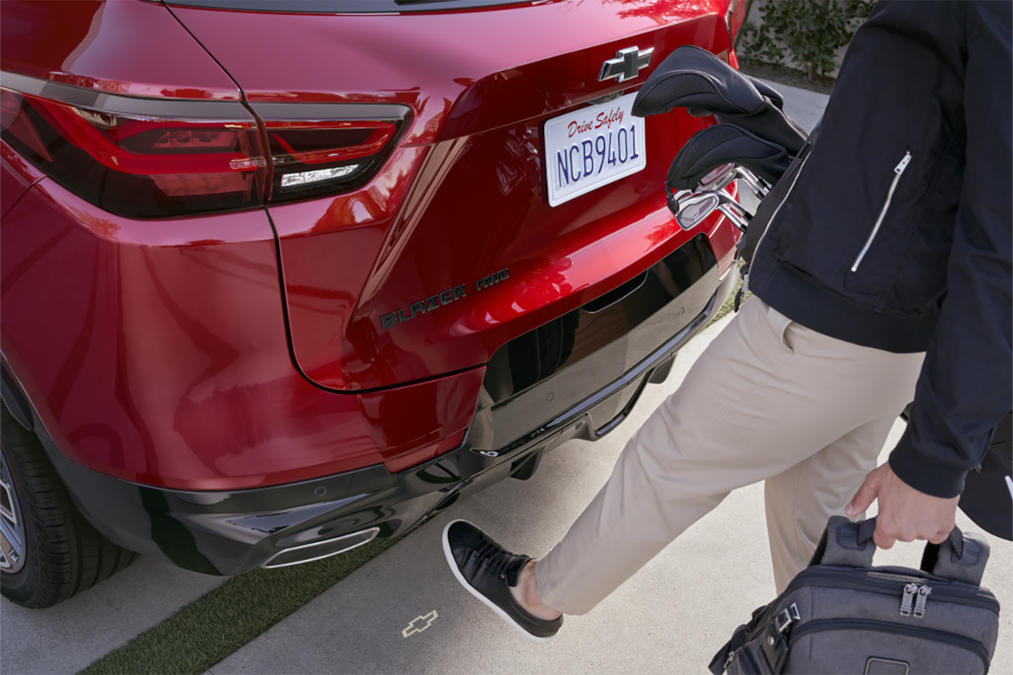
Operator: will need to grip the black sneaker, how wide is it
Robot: 0.12 meters
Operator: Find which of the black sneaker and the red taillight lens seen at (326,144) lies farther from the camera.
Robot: The black sneaker
